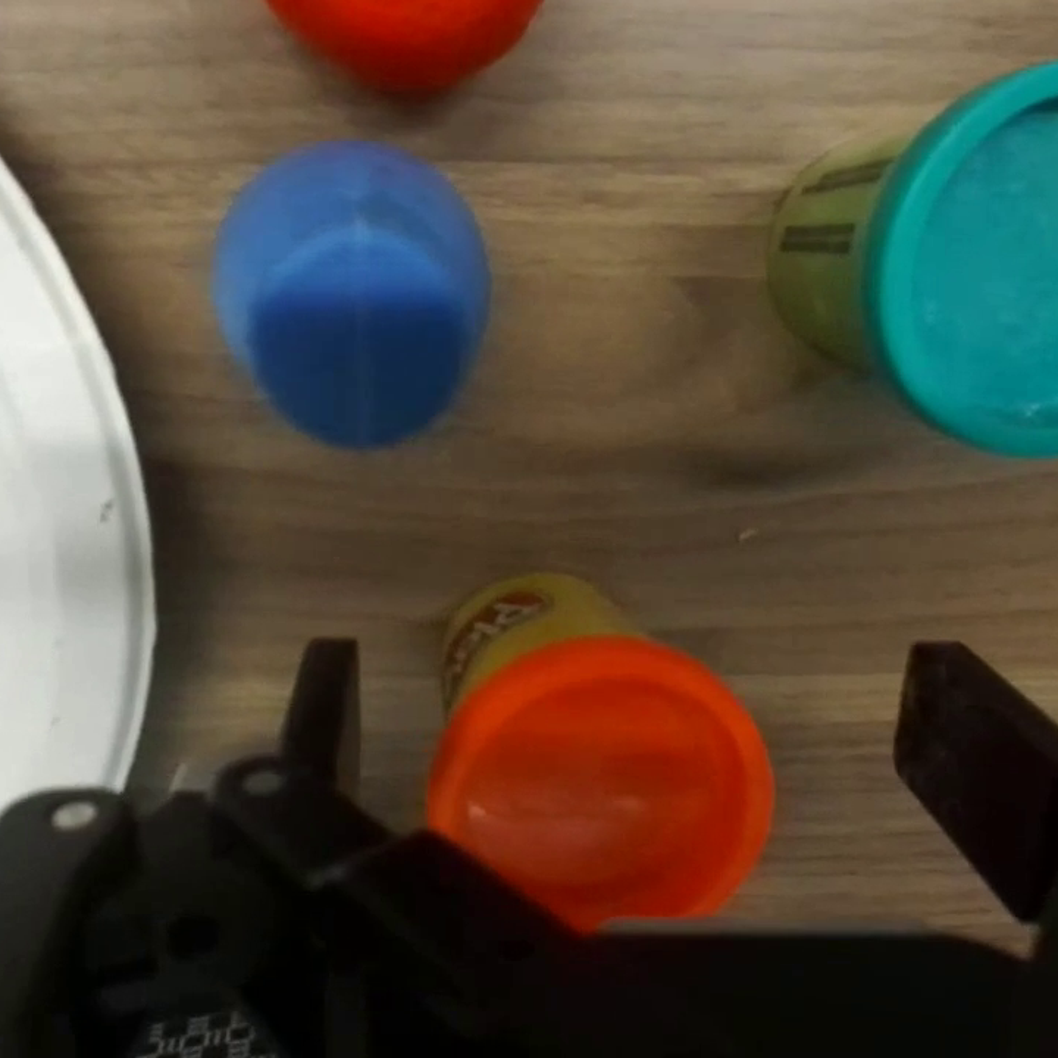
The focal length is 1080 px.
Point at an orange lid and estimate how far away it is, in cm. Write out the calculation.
Pixel: (600, 783)
Edges: (480, 686), (748, 872)
Apparent size = sqrt((748 - 480)**2 + (872 - 686)**2) = 326 px
Physical size ~ 4.9 cm
Distance = focal length * physical size / apparent size = 1080 * 4.9 / 326 = 16.2 cm
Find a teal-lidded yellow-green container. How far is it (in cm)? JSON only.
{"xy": [1011, 252], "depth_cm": 14.3}
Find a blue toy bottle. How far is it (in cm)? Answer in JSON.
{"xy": [351, 281], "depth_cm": 7.8}
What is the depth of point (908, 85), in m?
0.183
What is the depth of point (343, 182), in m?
0.107
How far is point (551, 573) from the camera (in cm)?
20.2
